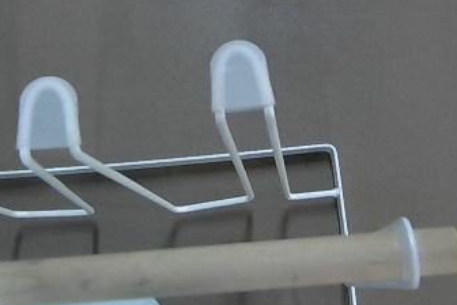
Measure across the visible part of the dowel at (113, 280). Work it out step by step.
True size ≈ 1.2 cm
Edge pixels: (111, 255), (115, 299)
Size in the image = √((115 − 111)² + (299 − 255)²) = 44 px
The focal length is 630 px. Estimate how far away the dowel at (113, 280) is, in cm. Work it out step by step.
Depth = focal length × true size / size in the image = 630 × 1.2 / 44 = 17.2 cm
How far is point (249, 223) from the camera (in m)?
0.352
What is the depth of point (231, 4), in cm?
38.9
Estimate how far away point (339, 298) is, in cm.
34.0
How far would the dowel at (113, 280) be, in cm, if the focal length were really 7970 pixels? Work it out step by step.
Depth = focal length × true size / size in the image = 7970 × 1.2 / 44 = 217.4 cm
